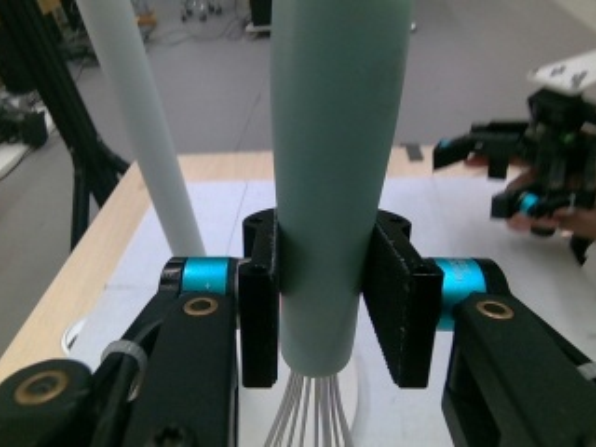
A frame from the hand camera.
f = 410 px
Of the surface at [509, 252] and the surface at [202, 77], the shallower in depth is the surface at [509, 252].
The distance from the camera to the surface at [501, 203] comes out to 321 mm.
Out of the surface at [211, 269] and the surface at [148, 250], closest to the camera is the surface at [211, 269].
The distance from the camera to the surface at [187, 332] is 62 mm.
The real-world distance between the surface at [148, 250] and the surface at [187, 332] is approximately 458 mm.
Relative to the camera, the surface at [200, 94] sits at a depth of 2311 mm.
